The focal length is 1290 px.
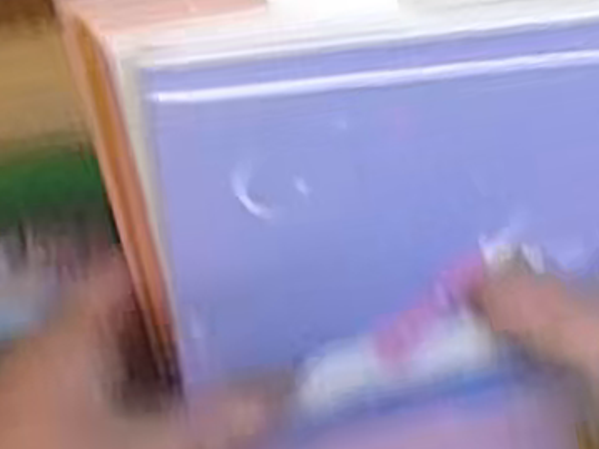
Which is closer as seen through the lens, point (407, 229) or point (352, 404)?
point (407, 229)

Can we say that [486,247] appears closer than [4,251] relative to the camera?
Yes

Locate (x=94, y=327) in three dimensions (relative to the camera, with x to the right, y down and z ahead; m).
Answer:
(-0.064, 0.033, 0.410)

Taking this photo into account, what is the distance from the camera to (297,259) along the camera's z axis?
0.384 m

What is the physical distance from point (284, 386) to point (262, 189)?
0.081 metres

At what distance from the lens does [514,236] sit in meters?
0.393

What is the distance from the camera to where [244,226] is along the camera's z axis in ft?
1.215

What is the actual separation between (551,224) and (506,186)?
0.073 feet

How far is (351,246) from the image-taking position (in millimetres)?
385

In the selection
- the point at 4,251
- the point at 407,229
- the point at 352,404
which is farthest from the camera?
the point at 4,251

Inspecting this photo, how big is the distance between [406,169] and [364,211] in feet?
0.059

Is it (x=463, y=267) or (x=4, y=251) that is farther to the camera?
(x=4, y=251)

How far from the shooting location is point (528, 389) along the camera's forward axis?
431mm

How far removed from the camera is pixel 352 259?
389mm

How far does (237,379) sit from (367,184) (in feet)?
0.267

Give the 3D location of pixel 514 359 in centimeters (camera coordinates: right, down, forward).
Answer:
(7.1, 4.4, 42.0)

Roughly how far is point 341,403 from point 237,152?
11.1 centimetres

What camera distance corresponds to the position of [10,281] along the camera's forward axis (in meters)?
0.802

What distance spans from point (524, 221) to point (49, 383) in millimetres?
154

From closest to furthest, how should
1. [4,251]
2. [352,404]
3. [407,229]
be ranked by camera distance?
[407,229] < [352,404] < [4,251]

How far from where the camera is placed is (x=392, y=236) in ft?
1.266

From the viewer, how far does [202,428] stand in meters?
0.401

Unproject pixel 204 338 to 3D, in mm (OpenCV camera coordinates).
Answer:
(-29, 35, 397)
